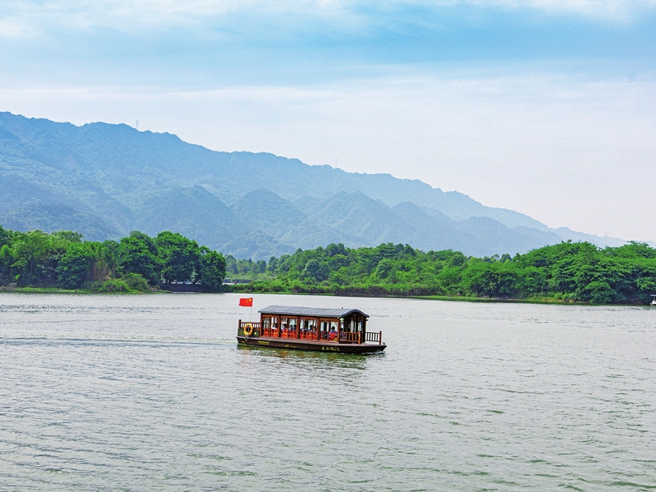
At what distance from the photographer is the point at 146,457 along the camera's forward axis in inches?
941

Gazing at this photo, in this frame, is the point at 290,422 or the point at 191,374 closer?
the point at 290,422

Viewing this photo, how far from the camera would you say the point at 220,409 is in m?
31.7

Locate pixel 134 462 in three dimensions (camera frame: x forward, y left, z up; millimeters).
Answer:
(23343, 6515, -7294)

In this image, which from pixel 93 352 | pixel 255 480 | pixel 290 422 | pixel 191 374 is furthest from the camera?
pixel 93 352

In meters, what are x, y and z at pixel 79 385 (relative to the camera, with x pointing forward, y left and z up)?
(36.90, 13.19, -7.41)

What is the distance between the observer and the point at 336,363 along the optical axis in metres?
49.3

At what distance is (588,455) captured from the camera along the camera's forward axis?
2537cm

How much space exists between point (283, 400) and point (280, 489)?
1293 centimetres

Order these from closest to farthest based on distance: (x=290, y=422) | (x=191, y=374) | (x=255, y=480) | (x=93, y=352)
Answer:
(x=255, y=480) < (x=290, y=422) < (x=191, y=374) < (x=93, y=352)

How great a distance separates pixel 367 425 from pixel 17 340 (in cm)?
3816

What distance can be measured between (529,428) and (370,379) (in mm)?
13825

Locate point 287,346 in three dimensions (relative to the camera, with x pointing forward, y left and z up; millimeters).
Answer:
(56032, 3289, -8204)

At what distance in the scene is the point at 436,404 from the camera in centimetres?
3403

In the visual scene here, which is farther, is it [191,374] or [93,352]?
[93,352]

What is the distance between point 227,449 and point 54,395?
1293cm

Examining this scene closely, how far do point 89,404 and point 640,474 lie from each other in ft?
77.2

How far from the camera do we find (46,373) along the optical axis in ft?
133

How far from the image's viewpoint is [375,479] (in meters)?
22.3

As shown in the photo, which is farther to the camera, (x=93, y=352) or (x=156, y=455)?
(x=93, y=352)

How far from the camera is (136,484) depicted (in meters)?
21.2

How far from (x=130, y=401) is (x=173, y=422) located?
5078 mm

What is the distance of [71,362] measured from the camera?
45180 mm
